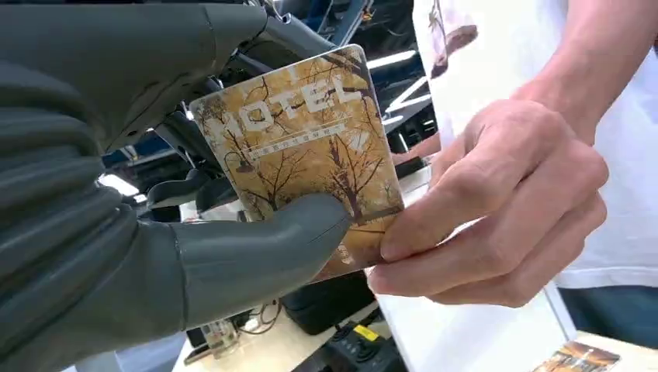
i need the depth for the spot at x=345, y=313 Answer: About 32.3 inches.
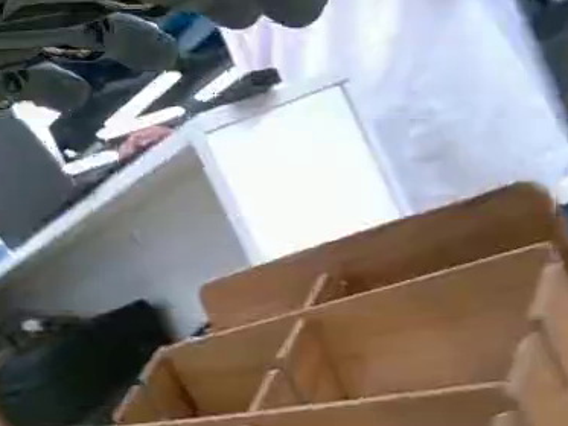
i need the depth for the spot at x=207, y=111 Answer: About 21.4 inches.
